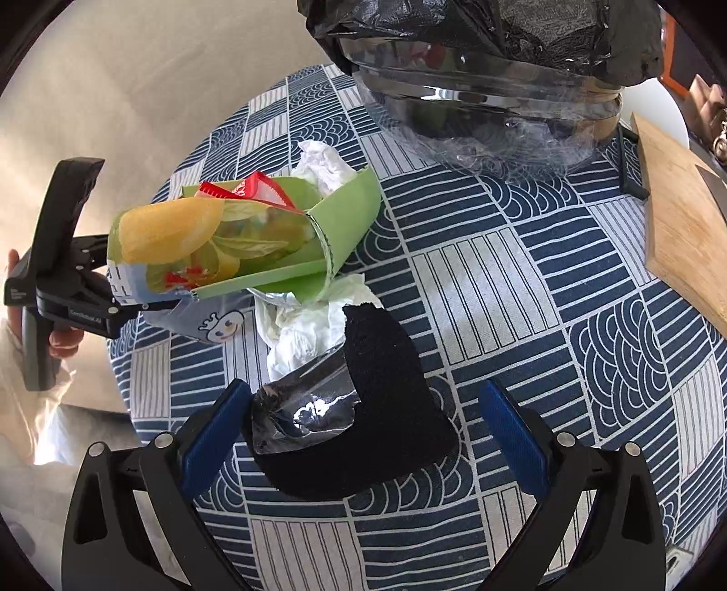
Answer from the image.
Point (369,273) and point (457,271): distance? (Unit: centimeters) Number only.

5.6

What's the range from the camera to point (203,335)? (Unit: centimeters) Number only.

16.8

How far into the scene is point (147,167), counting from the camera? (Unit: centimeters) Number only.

43.3

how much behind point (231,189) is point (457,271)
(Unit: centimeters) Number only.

2.3

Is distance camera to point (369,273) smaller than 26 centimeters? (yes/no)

yes

